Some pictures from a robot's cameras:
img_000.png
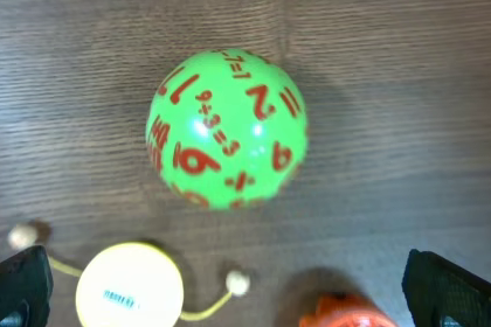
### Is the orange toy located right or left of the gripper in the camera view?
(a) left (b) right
(b) right

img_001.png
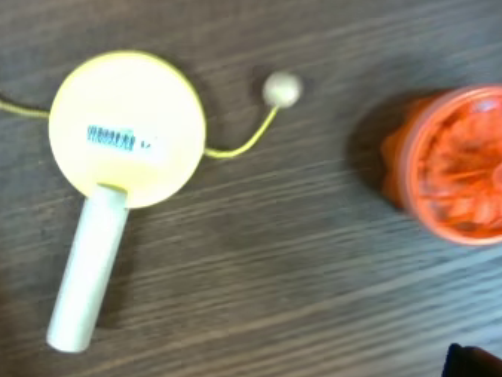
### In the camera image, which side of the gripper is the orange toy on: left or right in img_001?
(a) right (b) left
(a) right

